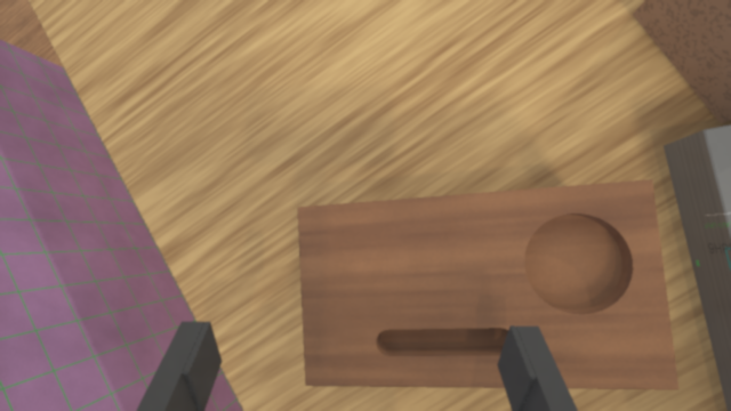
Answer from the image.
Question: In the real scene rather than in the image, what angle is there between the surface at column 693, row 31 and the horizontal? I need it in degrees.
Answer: 90 degrees

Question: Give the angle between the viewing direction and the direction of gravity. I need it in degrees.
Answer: 11 degrees

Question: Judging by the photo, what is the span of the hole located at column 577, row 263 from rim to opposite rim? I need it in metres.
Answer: 0.032 m

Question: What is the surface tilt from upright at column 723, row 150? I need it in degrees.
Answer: 90 degrees

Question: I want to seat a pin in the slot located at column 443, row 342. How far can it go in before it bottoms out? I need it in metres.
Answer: 0.009 m

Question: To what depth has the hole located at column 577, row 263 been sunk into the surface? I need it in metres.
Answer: 0.007 m

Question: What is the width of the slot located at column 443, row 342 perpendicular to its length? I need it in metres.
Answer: 0.009 m

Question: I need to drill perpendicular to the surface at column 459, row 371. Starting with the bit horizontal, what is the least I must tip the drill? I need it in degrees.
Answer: 90 degrees

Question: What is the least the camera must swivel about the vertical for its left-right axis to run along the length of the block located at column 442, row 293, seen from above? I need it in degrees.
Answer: 4 degrees

